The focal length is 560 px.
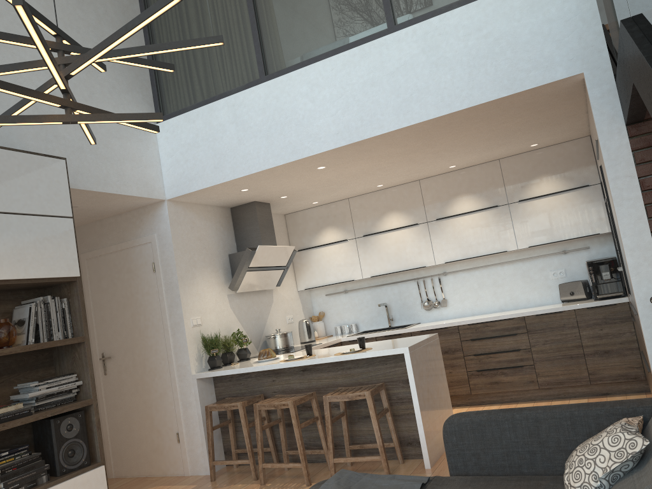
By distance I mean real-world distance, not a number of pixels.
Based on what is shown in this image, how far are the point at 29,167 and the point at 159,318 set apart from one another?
6.46 feet

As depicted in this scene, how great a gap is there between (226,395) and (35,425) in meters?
1.79

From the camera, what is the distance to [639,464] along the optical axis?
6.44ft

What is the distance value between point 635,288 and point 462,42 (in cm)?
195

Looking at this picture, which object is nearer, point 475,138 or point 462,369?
point 475,138

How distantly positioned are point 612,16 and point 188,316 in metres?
3.87

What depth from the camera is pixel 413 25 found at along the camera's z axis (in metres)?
4.04

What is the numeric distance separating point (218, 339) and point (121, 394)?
3.56ft

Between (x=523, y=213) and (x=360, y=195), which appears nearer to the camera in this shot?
(x=523, y=213)

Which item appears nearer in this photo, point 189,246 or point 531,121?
point 531,121

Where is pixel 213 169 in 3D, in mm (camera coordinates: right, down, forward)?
(-956, -636, 4803)

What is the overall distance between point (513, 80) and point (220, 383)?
135 inches

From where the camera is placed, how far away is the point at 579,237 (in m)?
5.43

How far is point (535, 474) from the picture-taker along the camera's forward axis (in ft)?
7.90

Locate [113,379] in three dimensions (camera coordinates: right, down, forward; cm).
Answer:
(-198, 126, 527)

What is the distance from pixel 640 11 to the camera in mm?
2220

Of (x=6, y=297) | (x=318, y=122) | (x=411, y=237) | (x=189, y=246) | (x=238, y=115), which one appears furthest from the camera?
(x=411, y=237)

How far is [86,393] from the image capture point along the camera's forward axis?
357cm

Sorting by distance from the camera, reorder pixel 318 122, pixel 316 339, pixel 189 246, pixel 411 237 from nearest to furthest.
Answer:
pixel 318 122
pixel 189 246
pixel 411 237
pixel 316 339

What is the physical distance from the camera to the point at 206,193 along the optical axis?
16.6 ft

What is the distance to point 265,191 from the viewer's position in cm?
539

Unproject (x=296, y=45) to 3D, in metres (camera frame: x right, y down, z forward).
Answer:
(-0.24, -1.59, 4.52)

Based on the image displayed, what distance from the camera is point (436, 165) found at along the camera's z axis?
220 inches
